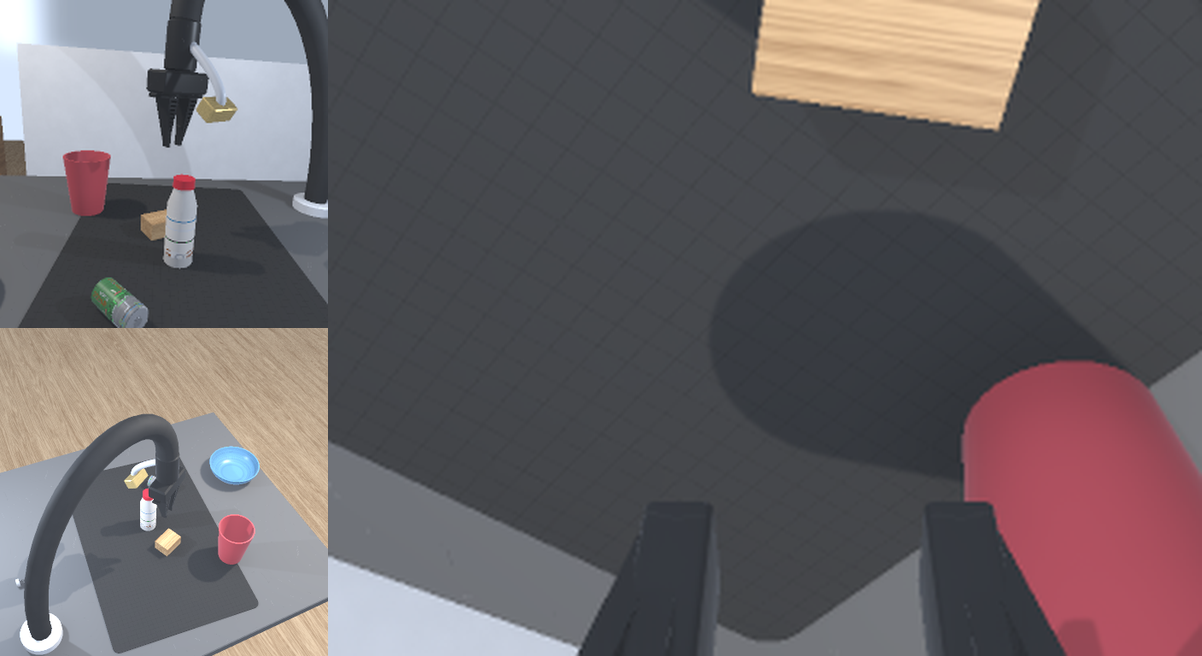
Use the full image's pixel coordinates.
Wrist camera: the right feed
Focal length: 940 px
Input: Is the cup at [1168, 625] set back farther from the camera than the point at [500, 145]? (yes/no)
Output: No
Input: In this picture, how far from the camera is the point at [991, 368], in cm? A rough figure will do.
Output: Approximately 29 centimeters
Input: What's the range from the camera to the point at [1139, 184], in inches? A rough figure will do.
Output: Approximately 9 inches
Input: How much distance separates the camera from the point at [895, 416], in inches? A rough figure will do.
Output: Approximately 12 inches
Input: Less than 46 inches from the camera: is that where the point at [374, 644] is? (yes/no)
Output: Yes
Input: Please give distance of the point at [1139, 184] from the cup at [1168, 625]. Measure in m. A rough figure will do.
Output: Approximately 0.11 meters
